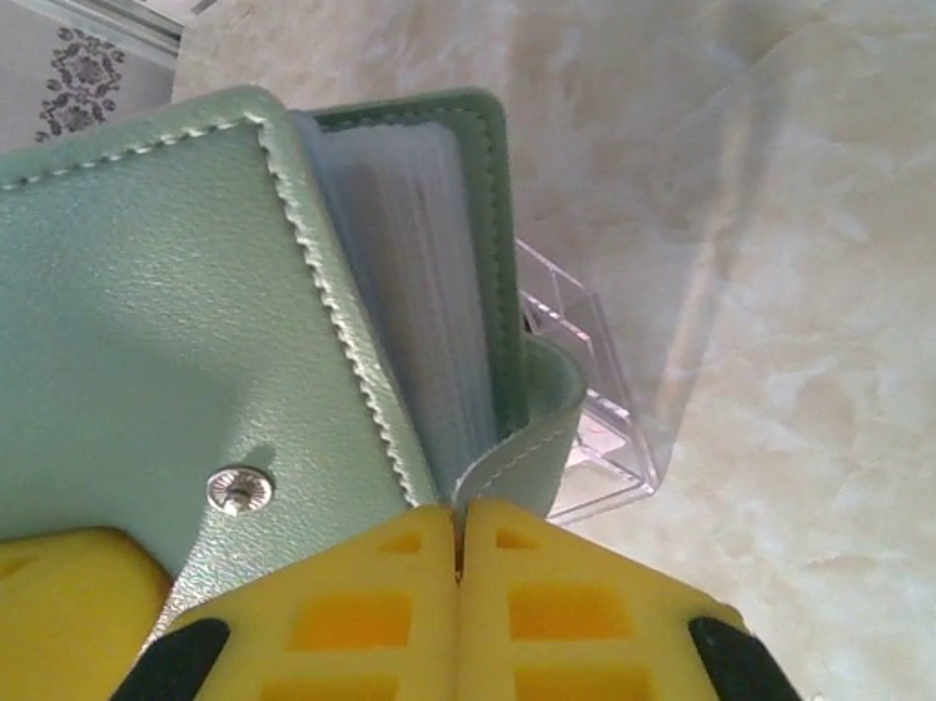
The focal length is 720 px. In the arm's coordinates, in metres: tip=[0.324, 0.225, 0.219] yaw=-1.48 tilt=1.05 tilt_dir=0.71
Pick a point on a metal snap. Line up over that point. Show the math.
Metal snap: pixel (243, 492)
Going straight down, the gripper lands at: (898, 522)
Gap right in the image ~ -0.019 m
Gap up in the image ~ 0.007 m
Image right, in the arm's axes = (cos(yaw), sin(yaw)) = (cos(-1.48), sin(-1.48)) = (0.091, -0.996)
Image up, in the arm's axes = (-sin(yaw), cos(yaw)) = (0.996, 0.091)
Move = gap right * image right + gap up * image up = -0.019 * (0.091, -0.996) + 0.007 * (0.996, 0.091) = (0.005, 0.020) m
Goal = tip + move = (0.324, 0.225) + (0.005, 0.020) = (0.329, 0.245) m
Distance to move = sqrt(0.005**2 + 0.020**2) = 0.021 m
Lined up before moving (within 0.02 m)? 0.021 >= 0.02, so no
